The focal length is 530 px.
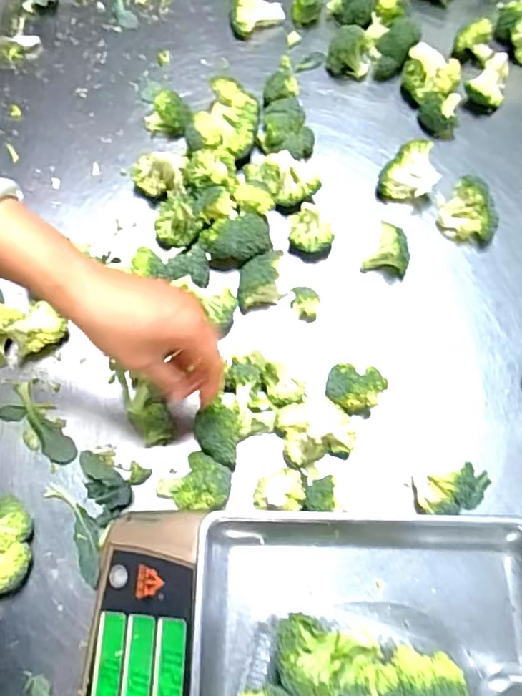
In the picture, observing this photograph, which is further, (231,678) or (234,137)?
(234,137)

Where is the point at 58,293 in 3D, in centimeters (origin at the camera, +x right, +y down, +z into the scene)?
(-12.7, -3.4, 33.4)

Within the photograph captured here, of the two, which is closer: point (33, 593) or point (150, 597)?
point (150, 597)

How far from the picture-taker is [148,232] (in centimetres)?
59.5

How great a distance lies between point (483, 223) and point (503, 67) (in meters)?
0.21

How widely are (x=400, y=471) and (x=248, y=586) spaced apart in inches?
7.84

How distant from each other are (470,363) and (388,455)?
0.421 ft

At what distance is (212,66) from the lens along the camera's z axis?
0.67m

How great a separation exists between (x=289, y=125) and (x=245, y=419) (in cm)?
33.5

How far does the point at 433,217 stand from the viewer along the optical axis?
0.60 meters

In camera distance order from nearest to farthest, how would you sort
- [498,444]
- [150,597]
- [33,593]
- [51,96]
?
[150,597], [33,593], [498,444], [51,96]

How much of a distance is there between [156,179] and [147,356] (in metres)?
0.28

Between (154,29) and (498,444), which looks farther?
(154,29)

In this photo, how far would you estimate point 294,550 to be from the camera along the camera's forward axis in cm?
38.5

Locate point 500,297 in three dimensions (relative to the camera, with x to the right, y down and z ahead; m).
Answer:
(0.259, -0.054, 0.575)

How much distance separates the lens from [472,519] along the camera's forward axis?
0.39 meters

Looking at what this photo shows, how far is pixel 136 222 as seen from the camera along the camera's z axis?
0.59 metres

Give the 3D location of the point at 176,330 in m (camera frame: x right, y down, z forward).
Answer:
(-0.058, -0.012, 0.367)

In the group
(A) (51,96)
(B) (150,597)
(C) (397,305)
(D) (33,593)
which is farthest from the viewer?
(A) (51,96)

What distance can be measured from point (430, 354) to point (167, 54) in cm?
48.8

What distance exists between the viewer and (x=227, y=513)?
15.31 inches

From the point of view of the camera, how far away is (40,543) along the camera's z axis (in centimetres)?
48.0

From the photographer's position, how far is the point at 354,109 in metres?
0.66
